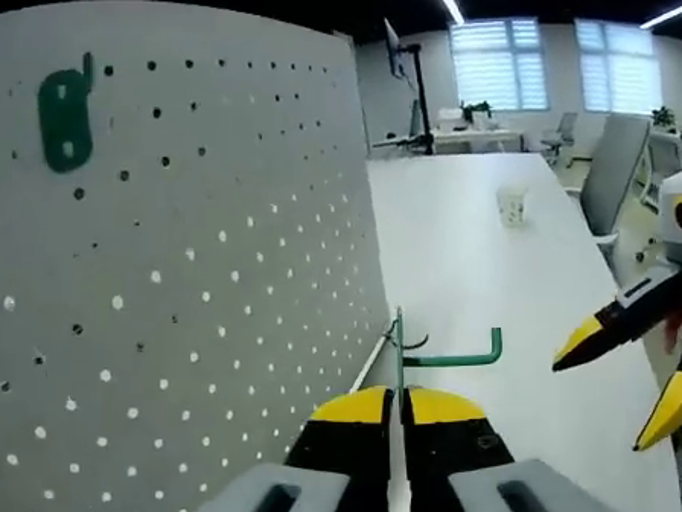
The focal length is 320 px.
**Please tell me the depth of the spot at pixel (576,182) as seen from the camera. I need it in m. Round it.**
about 3.5 m

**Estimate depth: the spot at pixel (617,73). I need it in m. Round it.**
about 3.3 m

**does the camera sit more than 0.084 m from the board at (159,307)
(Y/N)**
Y

